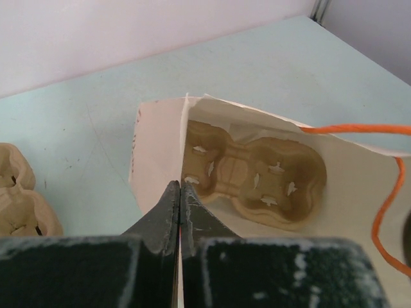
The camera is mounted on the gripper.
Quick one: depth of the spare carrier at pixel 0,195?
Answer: ~34.9 centimeters
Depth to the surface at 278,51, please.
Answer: ~71.1 centimeters
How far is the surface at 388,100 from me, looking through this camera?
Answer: ~62.1 centimeters
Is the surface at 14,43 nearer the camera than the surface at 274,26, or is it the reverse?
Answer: the surface at 14,43
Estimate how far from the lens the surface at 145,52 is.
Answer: ~66.5 centimeters
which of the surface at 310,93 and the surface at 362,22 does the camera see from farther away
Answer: the surface at 362,22
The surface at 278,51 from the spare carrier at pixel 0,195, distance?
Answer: ~66.5 centimeters
